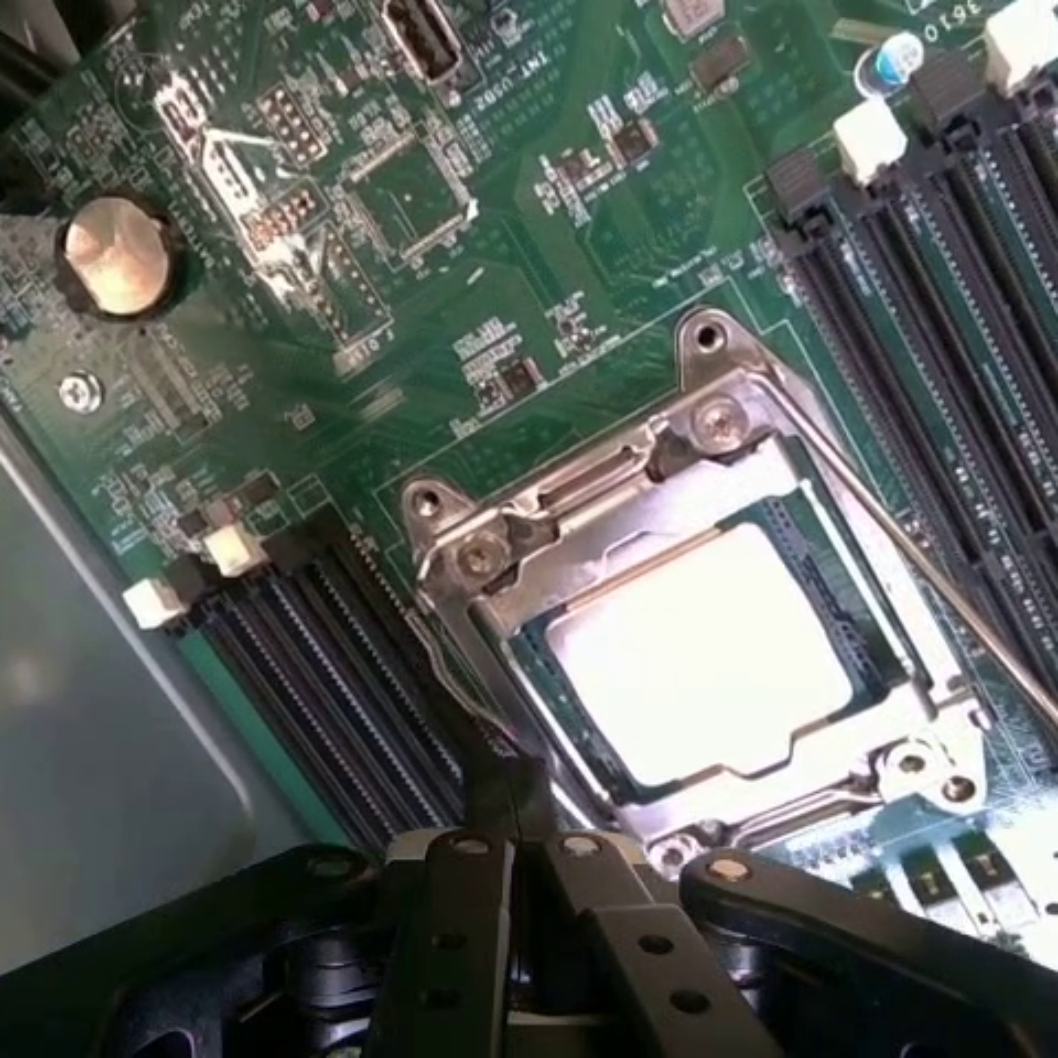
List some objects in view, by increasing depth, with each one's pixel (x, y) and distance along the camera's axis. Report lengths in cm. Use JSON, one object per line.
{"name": "silver screw", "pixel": [732, 871], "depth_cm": 10.2}
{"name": "round capacitor", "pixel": [884, 69], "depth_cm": 11.8}
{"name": "silver screw", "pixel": [721, 424], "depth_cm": 13.9}
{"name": "silver CPU processor", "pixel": [721, 642], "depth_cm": 14.8}
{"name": "round capacitor", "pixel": [115, 258], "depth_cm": 15.1}
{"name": "silver screw", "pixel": [483, 556], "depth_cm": 15.5}
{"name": "silver screw", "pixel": [80, 393], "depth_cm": 16.5}
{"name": "silver screw", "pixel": [668, 856], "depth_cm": 16.6}

